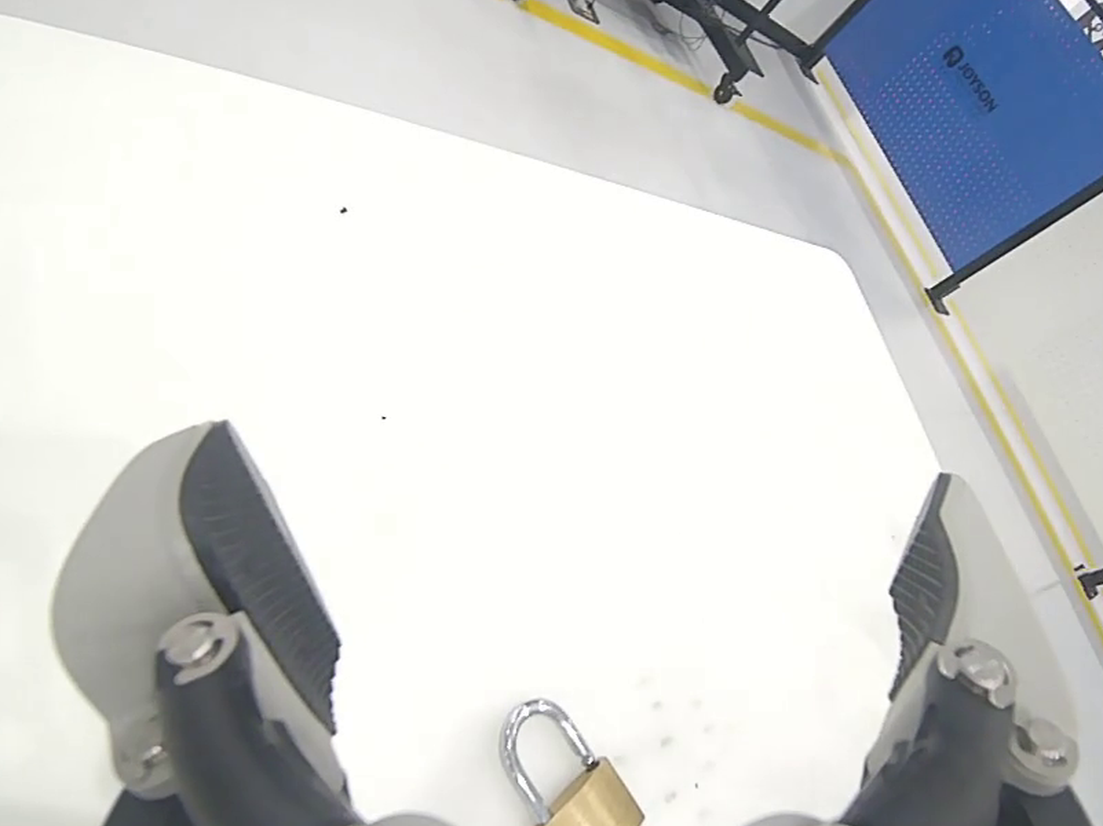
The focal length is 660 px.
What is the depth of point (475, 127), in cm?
157.0
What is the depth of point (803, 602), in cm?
44.1
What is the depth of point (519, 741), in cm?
28.1
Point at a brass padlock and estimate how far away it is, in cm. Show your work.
Position in the image: (592, 818)
Edge pixels: (531, 809), (606, 761)
Apparent span = sqrt((606 - 531)^2 + (809 - 761)^2) = 89 px
True span ≈ 3.8 cm
Depth = focal length * true span / apparent span = 660 * 3.8 / 89 = 28.2 cm
